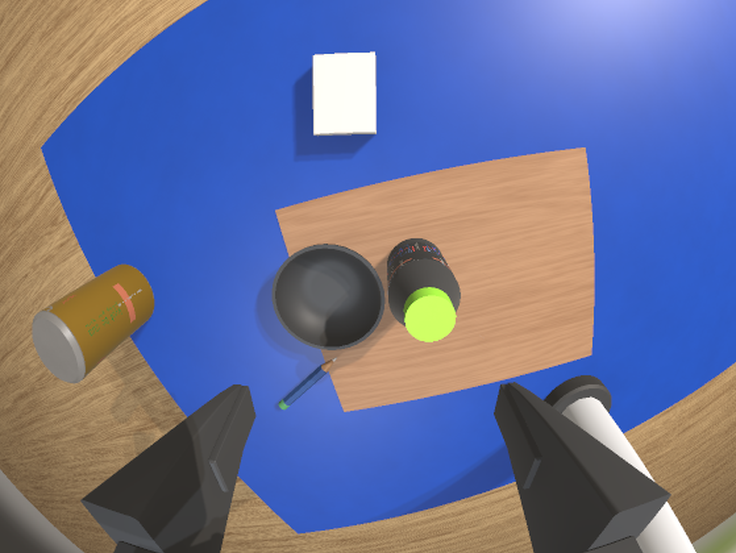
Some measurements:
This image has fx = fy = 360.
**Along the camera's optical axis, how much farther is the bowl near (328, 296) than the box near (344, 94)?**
3 inches

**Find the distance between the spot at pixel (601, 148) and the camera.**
10 inches

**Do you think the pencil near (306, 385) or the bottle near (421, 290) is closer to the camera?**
the bottle

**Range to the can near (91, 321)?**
9 inches

